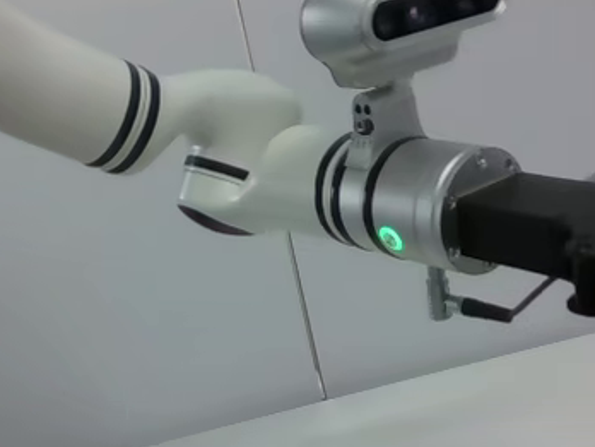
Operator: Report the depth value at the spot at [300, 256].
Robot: 88 cm
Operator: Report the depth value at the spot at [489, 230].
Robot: 44 cm
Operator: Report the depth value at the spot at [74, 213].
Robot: 84 cm
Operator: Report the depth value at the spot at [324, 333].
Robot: 88 cm
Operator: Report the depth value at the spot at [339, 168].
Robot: 51 cm
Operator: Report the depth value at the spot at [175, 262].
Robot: 86 cm
